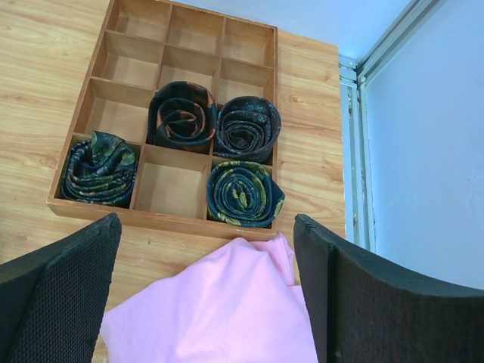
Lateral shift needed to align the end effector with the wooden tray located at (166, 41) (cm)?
left 7.8

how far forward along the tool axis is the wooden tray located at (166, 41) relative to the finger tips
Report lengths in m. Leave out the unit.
0.397

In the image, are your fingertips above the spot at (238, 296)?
yes

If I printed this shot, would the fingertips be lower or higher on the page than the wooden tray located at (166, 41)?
lower

